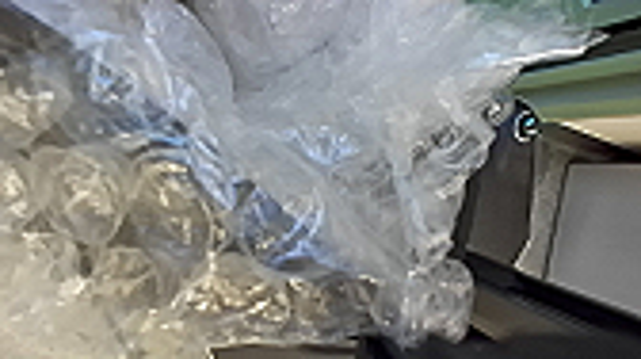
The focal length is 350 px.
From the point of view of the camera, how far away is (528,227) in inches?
24.78

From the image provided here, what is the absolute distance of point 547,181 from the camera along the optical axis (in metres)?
1.027

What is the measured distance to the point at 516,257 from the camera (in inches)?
24.08

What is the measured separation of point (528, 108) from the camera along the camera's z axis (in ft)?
1.928

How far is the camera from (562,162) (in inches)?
41.15

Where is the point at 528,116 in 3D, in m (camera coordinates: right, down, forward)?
(0.352, -0.107, 0.586)

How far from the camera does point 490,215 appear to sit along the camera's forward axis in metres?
0.592

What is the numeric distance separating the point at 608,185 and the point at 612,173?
0.113 ft

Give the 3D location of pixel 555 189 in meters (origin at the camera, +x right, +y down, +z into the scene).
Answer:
(0.708, 0.028, 1.043)

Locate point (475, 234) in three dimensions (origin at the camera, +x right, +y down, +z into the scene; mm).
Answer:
(258, 92, 577)

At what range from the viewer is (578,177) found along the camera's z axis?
1.021 m

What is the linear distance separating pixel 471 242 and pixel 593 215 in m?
0.685

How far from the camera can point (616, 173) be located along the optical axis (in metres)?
0.953

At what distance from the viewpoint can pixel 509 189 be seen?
23.86 inches
